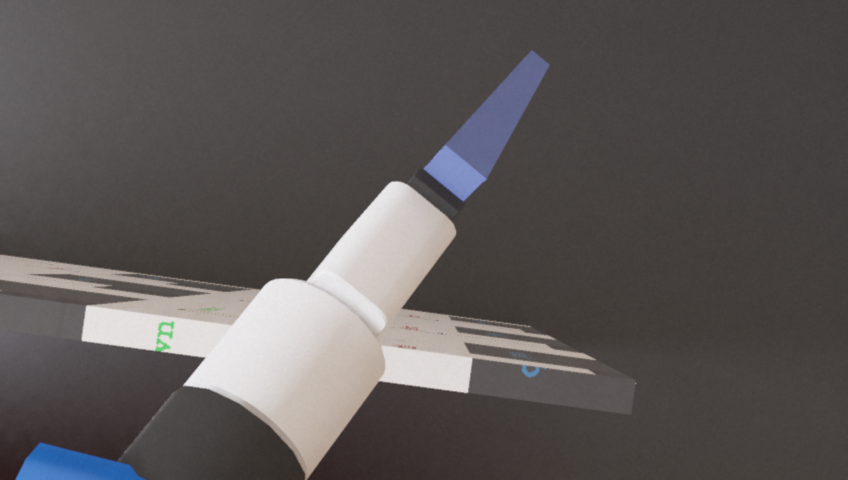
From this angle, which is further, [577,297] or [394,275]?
[577,297]

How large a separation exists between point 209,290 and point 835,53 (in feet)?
2.595

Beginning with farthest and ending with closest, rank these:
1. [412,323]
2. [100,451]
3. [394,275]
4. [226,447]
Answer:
[100,451] → [412,323] → [394,275] → [226,447]

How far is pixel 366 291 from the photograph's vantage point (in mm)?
658

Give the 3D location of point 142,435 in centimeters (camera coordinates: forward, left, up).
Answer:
(63.6, 10.7, -7.4)

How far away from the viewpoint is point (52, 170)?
1.913m

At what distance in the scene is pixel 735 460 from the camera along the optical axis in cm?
190.6

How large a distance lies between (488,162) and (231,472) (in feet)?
0.527

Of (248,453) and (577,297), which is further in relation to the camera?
(577,297)

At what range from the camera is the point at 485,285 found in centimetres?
191.0

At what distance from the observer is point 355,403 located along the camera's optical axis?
2.187 ft

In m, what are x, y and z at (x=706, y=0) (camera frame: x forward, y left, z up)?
(1.917, -0.324, 0.275)

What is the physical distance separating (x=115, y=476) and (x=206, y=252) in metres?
1.312

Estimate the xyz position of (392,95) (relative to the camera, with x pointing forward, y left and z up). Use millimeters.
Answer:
(1915, 36, 166)

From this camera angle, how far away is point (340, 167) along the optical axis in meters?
1.913

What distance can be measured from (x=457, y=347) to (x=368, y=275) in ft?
1.350

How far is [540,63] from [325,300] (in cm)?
15.3

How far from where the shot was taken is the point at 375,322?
2.182ft

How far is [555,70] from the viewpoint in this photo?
191.5cm

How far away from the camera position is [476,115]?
2.244 feet

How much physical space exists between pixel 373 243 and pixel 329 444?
3.21 inches

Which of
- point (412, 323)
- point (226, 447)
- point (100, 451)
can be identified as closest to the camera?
point (226, 447)
